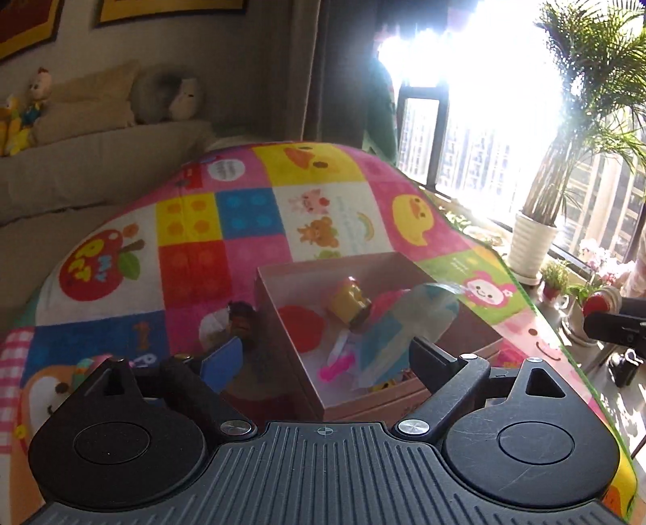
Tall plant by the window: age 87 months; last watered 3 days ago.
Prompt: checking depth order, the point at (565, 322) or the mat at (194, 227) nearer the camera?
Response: mat at (194, 227)

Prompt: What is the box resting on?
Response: It is resting on a colourful padded mat printed with cartoon animals and fruit.

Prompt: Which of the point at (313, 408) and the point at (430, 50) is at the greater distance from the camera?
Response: point at (430, 50)

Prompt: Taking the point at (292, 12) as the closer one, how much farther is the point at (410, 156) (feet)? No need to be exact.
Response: 8

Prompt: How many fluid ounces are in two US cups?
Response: Two US cups hold 16 US fluid ounces.

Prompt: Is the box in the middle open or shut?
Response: Open at the top

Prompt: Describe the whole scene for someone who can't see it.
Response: A gripper reaches towards a box of small, colourful items on a bright cartoon-patterned mat. Behind it is a sofa with cushions and soft toys, and to the right are potted plants beside a sunny window. Tall buildings can be seen outside.

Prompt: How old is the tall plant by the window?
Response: 87 months

